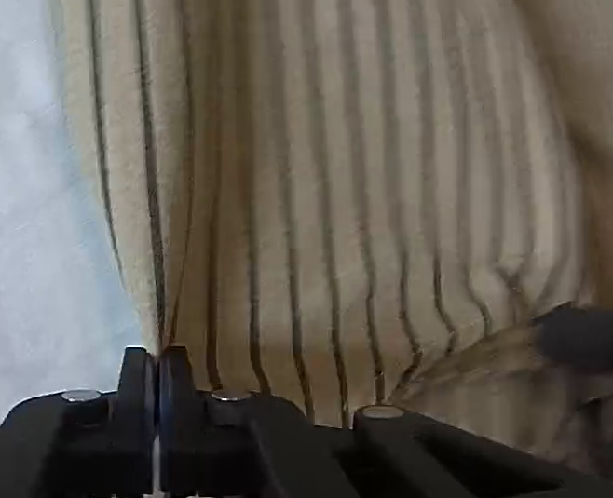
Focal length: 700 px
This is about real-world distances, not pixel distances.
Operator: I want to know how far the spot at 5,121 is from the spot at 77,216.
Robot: 1.3 inches
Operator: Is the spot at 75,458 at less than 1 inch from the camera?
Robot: no
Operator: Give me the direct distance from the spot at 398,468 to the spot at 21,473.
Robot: 1.8 inches
